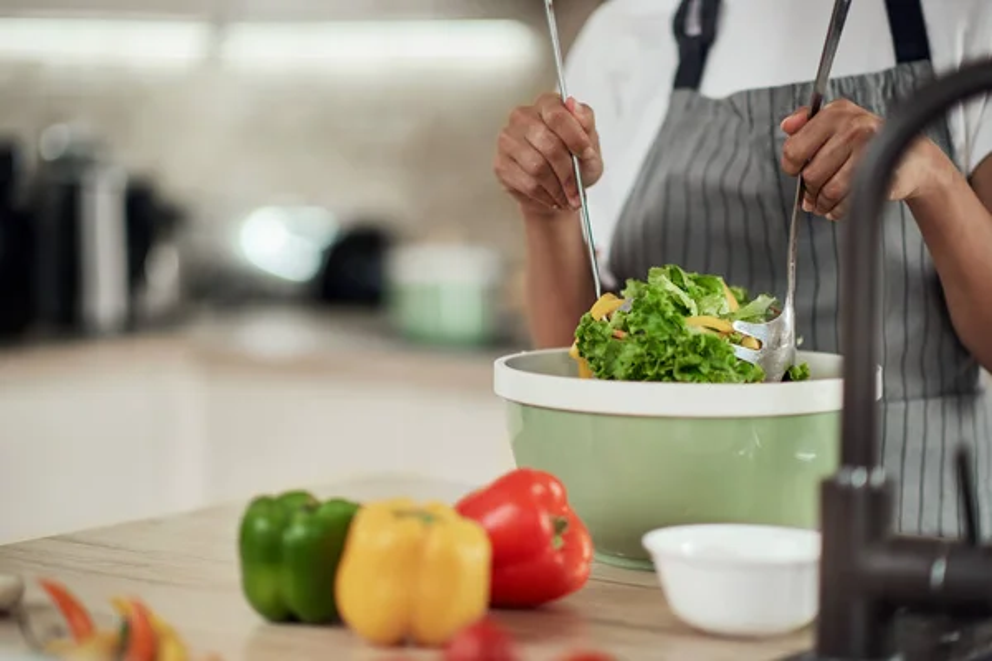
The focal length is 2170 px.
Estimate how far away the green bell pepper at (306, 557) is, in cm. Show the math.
Opposite edges: (298, 490), (299, 622)
True span ≈ 7.8 cm
Span in the image = √((299 − 298)² + (622 − 490)²) = 132 px
Depth = focal length × true span ÷ span in the image = 2170 × 7.8 ÷ 132 = 128.2 cm
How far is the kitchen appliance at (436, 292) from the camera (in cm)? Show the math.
Opposite edges: (386, 273), (500, 272)
True span ≈ 18.1 cm
Span in the image = √((500 − 386)² + (273 − 272)²) = 114 px
Depth = focal length × true span ÷ span in the image = 2170 × 18.1 ÷ 114 = 344.5 cm
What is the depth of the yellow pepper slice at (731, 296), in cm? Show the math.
Opposite edges: (726, 284), (733, 312)
True span ≈ 2.0 cm
Span in the image = √((733 − 726)² + (312 − 284)²) = 29 px
Depth = focal length × true span ÷ span in the image = 2170 × 2.0 ÷ 29 = 149.7 cm
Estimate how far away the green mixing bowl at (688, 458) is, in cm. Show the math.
Opposite edges: (510, 448), (839, 450)
True span ≈ 21.4 cm
Span in the image = √((839 − 510)² + (450 − 448)²) = 329 px
Depth = focal length × true span ÷ span in the image = 2170 × 21.4 ÷ 329 = 141.1 cm
